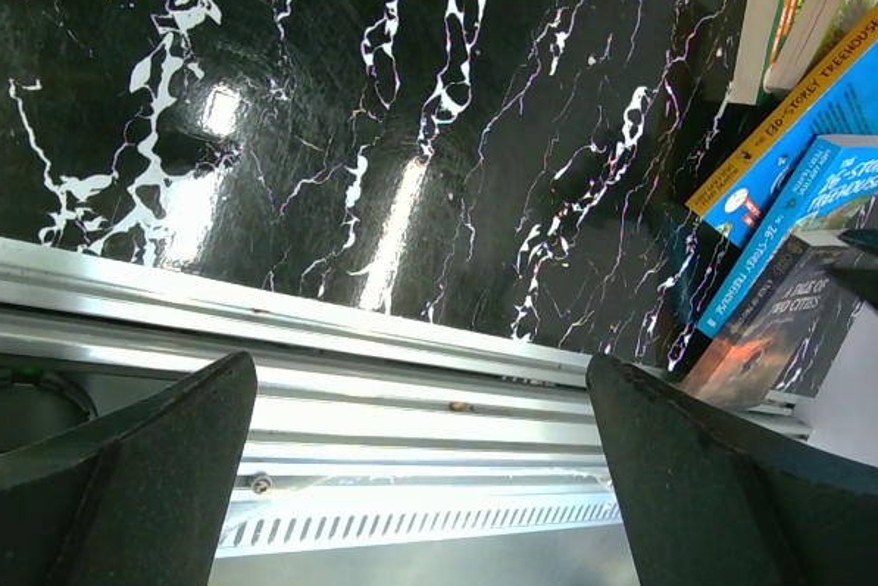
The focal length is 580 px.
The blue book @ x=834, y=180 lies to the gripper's right.
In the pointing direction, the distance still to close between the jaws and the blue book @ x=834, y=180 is 270 millimetres.
